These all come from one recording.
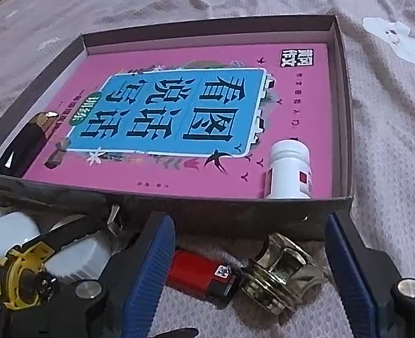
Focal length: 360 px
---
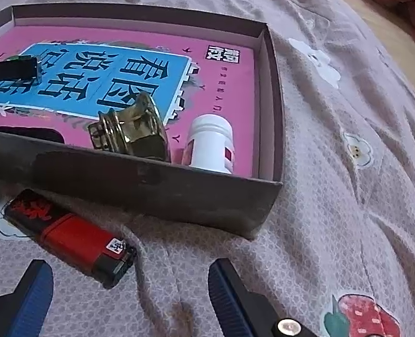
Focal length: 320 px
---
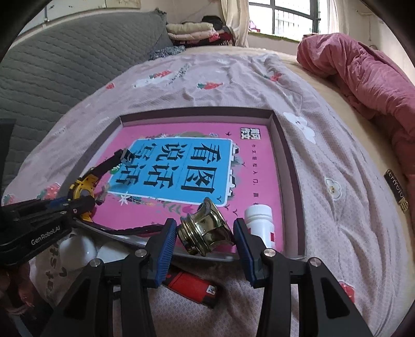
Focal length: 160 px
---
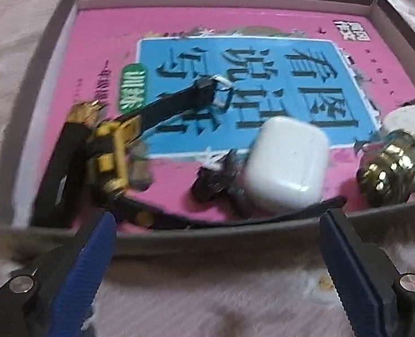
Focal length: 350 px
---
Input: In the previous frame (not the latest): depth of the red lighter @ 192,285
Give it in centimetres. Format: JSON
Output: {"answer_cm": 12.1}
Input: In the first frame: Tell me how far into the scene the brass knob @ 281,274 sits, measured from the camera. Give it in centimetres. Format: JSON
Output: {"answer_cm": 16.4}
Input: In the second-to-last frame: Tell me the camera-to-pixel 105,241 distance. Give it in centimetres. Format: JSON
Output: {"answer_cm": 15.4}
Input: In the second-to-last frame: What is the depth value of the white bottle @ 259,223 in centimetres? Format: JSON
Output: {"answer_cm": 11.9}
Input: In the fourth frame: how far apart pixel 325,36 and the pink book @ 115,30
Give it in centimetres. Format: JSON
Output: {"answer_cm": 18.5}
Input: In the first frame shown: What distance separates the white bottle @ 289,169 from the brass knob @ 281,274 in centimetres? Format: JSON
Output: {"answer_cm": 6.1}
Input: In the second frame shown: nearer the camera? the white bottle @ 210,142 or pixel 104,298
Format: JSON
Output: {"answer": "pixel 104,298"}
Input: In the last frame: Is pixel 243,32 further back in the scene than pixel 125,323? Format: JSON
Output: {"answer": true}
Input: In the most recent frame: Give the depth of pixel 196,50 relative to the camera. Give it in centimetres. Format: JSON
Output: {"answer_cm": 25.5}
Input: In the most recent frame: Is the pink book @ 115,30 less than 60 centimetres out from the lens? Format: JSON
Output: {"answer": true}
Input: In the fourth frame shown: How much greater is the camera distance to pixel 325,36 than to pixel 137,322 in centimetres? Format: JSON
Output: {"answer_cm": 12.2}
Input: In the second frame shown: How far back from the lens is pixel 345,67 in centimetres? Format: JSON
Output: {"answer_cm": 35.1}
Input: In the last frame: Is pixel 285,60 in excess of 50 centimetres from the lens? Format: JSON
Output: {"answer": false}
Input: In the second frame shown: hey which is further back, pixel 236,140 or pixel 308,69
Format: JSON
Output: {"answer": "pixel 308,69"}
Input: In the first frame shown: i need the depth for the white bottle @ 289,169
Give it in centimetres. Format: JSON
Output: {"answer_cm": 19.6}
